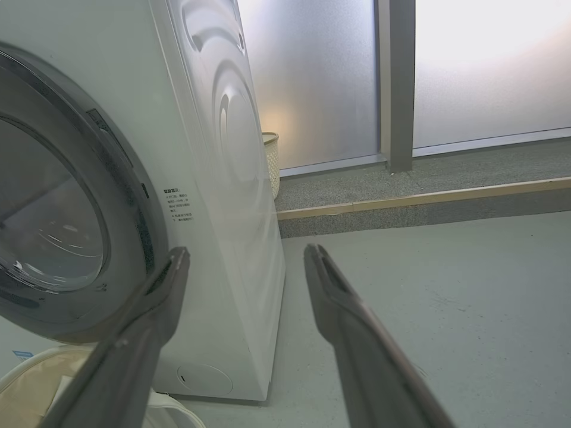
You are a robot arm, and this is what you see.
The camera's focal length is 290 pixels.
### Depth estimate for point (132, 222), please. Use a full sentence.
The camera is separated from point (132, 222) by 0.364 m.

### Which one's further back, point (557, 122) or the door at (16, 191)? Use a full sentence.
Checking point (557, 122) against the door at (16, 191), the farther from the camera turns out to be point (557, 122).

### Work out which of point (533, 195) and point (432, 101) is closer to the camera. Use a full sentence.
Comparing point (533, 195) with point (432, 101), the nearer to the camera is point (533, 195).

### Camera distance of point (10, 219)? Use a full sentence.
From where the picture was taken, point (10, 219) is about 0.458 m away.

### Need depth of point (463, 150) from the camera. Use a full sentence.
The distance from the camera to point (463, 150) is 1.320 m.

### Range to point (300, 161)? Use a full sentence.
Point (300, 161) lies at roughly 1.422 m from the camera.

